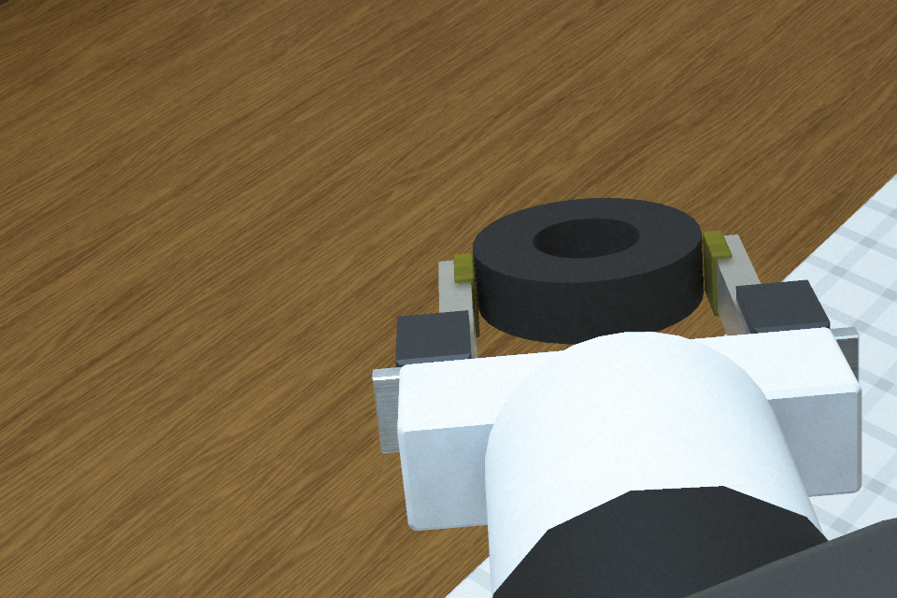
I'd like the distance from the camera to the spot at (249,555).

Somewhere near 1.75m.

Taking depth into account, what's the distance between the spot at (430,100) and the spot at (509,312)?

I get 1.90m.

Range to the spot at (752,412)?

0.36m, roughly.

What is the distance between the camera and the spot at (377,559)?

It's 1.74m away.

